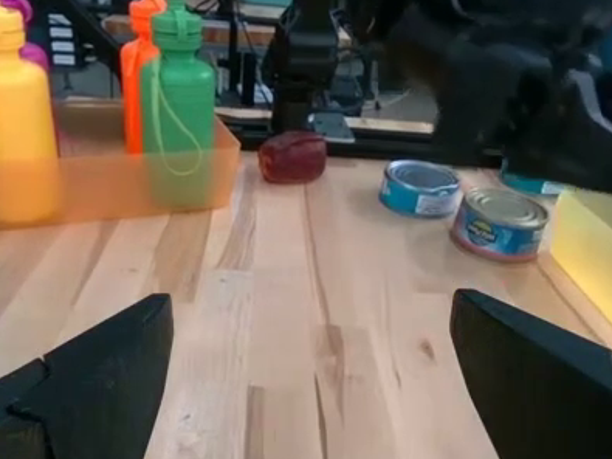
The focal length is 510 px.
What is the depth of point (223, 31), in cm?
158.9
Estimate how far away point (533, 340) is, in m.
0.079
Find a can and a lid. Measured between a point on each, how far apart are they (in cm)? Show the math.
Can: at (419, 193), depth ≈ 53.2 cm
Lid: at (177, 25), depth ≈ 45.2 cm
Difference in the image plane ≈ 28.0 cm
Depth difference = 53.2 - 45.2 = 8.0 cm
Total distance = √(difference in the image plane² + depth difference²) = √(28.0² + 8.0²) = 29.1 cm
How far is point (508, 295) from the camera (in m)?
0.430
